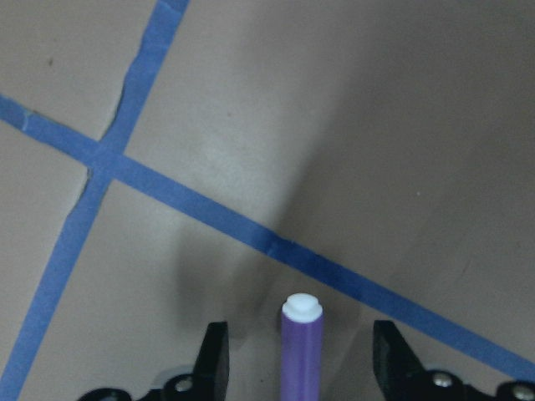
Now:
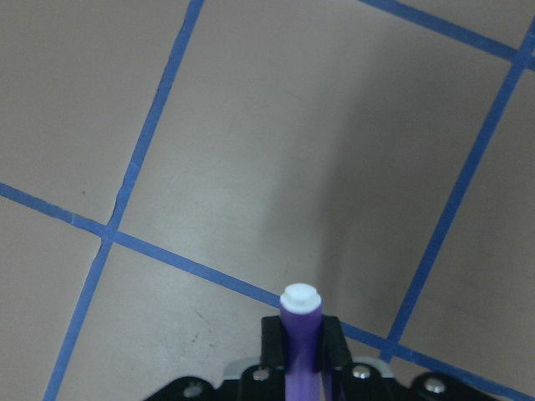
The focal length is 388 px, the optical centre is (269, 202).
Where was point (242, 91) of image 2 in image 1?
out of view
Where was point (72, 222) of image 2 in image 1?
[24, 127]
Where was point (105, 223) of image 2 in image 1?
[98, 137]
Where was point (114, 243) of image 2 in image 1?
[114, 181]
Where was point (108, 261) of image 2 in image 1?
[100, 218]
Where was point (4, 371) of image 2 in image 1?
out of view
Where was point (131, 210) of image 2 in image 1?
[156, 112]
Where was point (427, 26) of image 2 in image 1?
out of view
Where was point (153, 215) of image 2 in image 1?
[203, 130]
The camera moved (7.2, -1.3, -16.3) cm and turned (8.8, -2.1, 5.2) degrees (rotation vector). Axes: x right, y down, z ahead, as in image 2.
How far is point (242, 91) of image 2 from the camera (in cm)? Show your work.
Match in image 1: out of view, so can't triangulate
Depth by eye ≈ 29.7 cm
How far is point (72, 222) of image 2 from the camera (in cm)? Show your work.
Match in image 1: (24, 127)
Lens distortion: small
Corrected for the turn = (24, 127) rotated by (-8.8, 2.1, -5.2) degrees = (44, 209)
Disparity in x = 44 - 72 = -28 px
Pixels from centre = 44 - 269 = -225 px
Depth = (focal length · move right - pixels from centre · move ahead) / disparity = (388 · 7.2 - (-225) · (-16.3)) / (-28) = (2793.6 - 3667.5) / (-28) = -873.9 / (-28) = 31.2 cm
